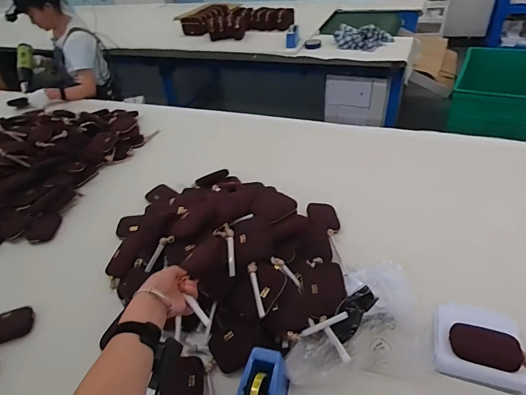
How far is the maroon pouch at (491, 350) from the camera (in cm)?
70.6
